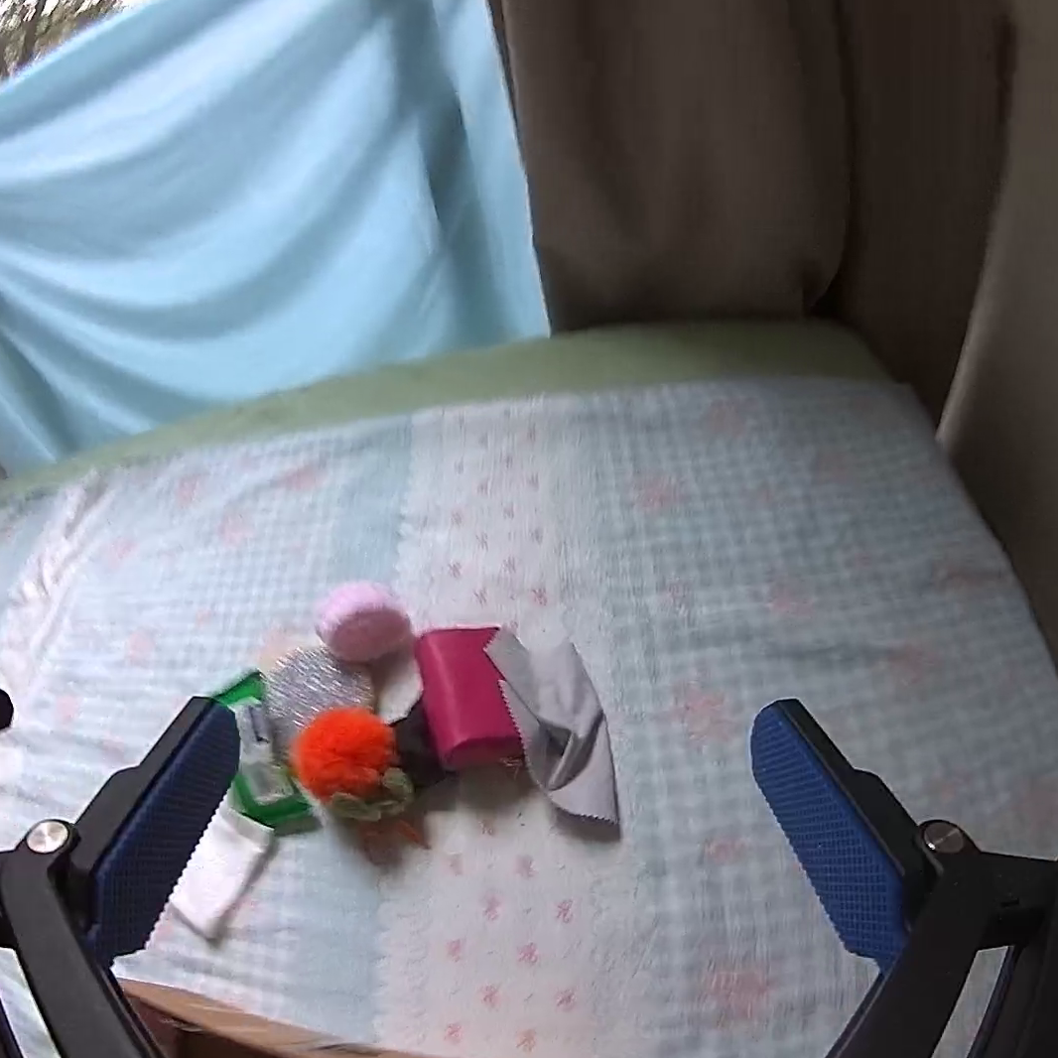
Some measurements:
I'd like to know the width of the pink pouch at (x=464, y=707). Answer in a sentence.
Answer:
Width-wise, the pink pouch at (x=464, y=707) comes in at 54 millimetres.
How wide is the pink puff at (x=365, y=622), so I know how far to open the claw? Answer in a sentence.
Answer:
The pink puff at (x=365, y=622) measures 68 millimetres across.
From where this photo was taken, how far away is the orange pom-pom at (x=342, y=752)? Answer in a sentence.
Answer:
The orange pom-pom at (x=342, y=752) lies at roughly 373 millimetres from the camera.
